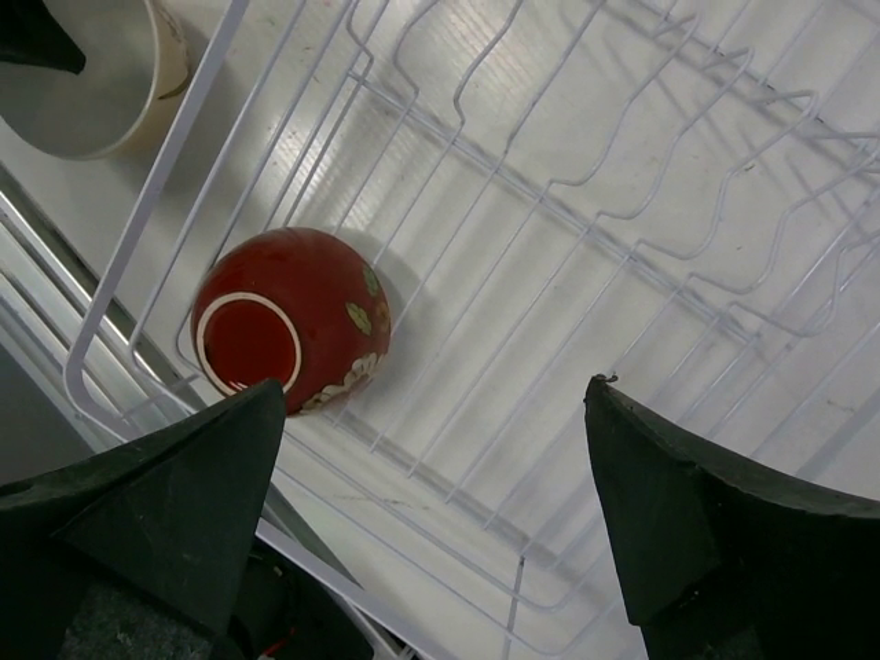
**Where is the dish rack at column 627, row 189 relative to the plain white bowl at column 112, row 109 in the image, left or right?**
right

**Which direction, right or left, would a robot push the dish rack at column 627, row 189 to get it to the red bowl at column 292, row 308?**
left

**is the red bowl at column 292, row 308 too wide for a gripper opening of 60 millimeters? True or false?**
true

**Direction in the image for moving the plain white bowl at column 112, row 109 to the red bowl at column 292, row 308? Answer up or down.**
down

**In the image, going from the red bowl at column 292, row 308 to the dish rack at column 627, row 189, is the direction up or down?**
up

